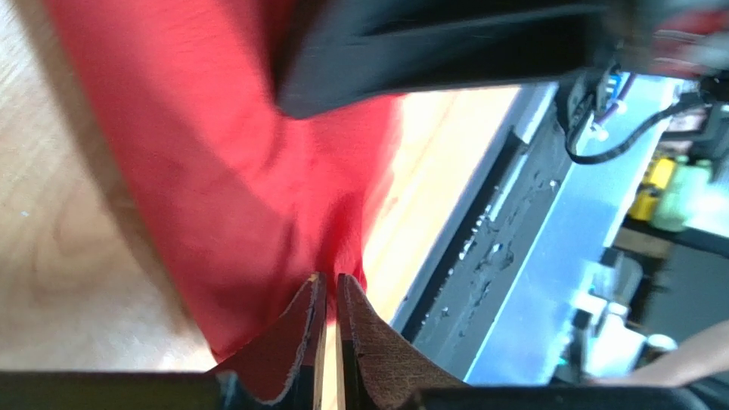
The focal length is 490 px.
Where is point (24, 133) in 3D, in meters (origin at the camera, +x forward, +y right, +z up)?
(0.093, -0.067, 0.014)

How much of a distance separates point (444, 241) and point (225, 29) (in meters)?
0.196

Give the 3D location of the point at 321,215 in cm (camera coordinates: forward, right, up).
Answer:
(14.9, -1.4, -0.3)

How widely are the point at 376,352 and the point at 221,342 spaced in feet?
0.220

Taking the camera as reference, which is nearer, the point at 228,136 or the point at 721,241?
the point at 228,136

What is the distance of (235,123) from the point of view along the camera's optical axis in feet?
0.389

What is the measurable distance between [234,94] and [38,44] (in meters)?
0.041

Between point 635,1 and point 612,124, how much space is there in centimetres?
44.9

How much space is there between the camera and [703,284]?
3786 millimetres

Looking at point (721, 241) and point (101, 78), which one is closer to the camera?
point (101, 78)

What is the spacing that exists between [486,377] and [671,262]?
4178 mm

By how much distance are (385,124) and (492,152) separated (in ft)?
0.473

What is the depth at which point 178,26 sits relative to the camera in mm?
101

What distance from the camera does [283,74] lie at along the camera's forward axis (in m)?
0.123

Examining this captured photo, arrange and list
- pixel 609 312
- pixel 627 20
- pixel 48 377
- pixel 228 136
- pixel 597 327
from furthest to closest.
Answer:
pixel 609 312 > pixel 597 327 > pixel 228 136 > pixel 627 20 > pixel 48 377

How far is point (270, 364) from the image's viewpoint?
0.080 m

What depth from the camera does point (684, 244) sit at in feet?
12.832

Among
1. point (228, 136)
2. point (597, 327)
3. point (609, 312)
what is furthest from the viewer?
point (609, 312)

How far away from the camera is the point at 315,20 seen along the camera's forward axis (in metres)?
0.103

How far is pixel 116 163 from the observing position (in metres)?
0.107

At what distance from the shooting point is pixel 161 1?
0.097 m

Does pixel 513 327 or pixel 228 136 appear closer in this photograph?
pixel 228 136

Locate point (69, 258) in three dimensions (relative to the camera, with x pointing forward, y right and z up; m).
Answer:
(0.107, -0.067, -0.012)
